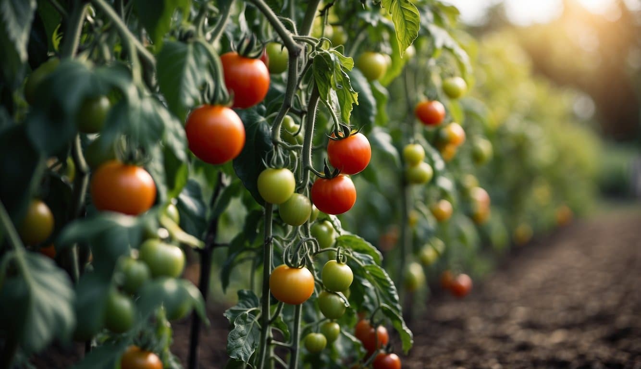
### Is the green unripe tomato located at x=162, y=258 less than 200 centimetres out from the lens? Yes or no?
Yes.

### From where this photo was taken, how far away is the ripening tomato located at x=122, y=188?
Approximately 69.3 centimetres.

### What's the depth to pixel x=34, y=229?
Approximately 72.9 centimetres.

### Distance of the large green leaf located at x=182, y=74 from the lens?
Approximately 73.4 centimetres.

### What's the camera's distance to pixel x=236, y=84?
Approximately 84.2 centimetres.

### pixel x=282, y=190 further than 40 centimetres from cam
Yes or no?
Yes.

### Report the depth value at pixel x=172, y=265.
Approximately 68.7 centimetres.

